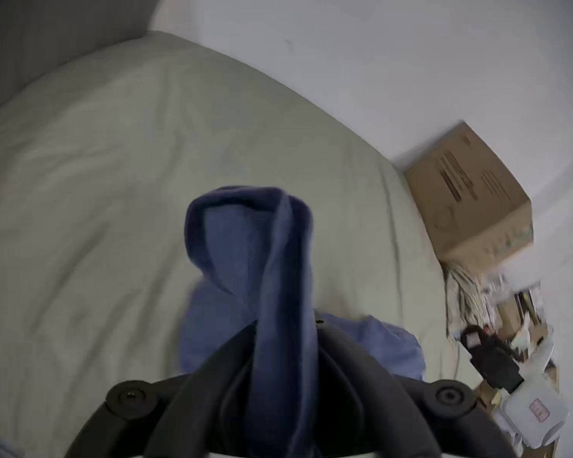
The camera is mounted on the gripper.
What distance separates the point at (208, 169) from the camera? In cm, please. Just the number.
35.3

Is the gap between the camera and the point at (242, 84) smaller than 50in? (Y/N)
Y

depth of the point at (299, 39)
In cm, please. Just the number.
64.2

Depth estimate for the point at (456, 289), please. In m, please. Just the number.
0.672

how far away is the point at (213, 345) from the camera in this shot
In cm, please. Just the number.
21.4

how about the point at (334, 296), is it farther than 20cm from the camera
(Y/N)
Y

